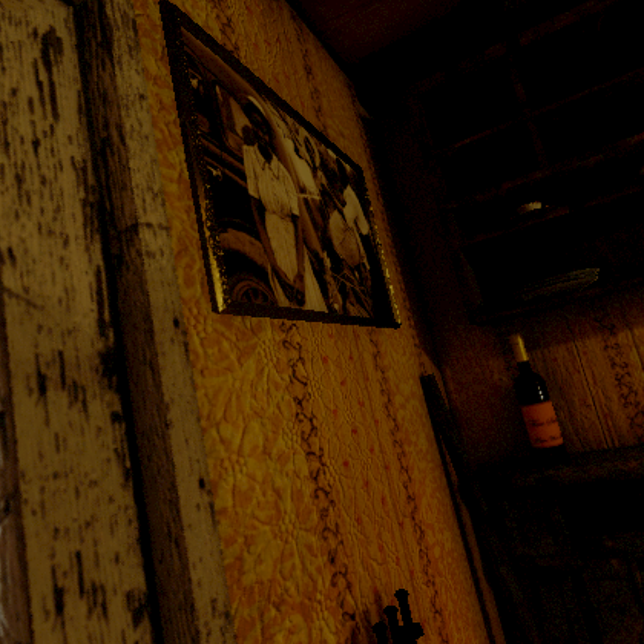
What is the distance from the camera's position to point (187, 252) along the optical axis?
769 millimetres

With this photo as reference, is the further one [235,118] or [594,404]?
[594,404]

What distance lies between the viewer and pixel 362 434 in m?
1.19

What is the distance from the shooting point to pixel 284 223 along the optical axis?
1095 mm

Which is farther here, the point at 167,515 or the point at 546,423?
the point at 546,423

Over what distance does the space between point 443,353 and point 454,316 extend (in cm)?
16

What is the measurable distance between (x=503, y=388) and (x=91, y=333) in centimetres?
174

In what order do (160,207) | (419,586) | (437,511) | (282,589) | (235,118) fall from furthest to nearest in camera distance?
(437,511) > (419,586) > (235,118) > (282,589) > (160,207)

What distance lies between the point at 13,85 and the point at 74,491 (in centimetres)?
45

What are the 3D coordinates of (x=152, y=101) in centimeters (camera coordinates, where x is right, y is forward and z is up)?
(-28, 78, 36)

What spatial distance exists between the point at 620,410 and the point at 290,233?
1.43 metres

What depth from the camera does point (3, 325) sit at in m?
0.47

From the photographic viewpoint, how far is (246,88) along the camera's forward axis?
1.10m

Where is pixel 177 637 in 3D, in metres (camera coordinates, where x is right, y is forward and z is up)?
(-0.16, 0.55, -0.34)

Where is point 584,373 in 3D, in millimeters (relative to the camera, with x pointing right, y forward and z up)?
(976, 1854, -186)

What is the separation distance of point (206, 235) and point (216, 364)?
21 centimetres

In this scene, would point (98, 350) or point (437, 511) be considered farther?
point (437, 511)

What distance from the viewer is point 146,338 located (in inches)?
23.3

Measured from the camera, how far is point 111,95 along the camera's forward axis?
639 millimetres

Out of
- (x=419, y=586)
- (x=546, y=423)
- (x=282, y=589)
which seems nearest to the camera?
(x=282, y=589)

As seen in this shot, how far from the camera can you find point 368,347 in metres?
1.39

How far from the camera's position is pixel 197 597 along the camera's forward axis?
55 cm

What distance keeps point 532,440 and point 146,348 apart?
1594 millimetres
